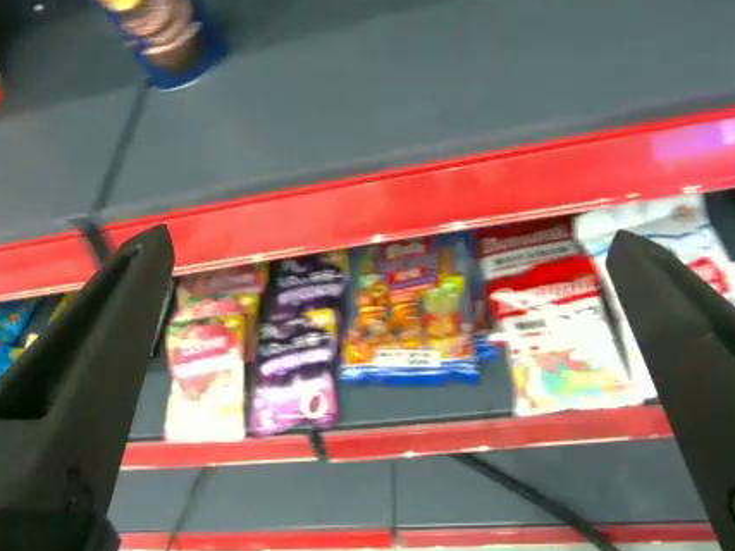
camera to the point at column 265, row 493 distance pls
About 105.4 centimetres.
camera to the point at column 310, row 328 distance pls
About 73.4 centimetres.
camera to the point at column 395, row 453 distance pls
About 68.1 centimetres.
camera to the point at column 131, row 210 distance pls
About 34.4 centimetres.
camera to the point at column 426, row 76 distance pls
About 33.6 centimetres.
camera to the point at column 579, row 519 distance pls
About 90.4 centimetres.
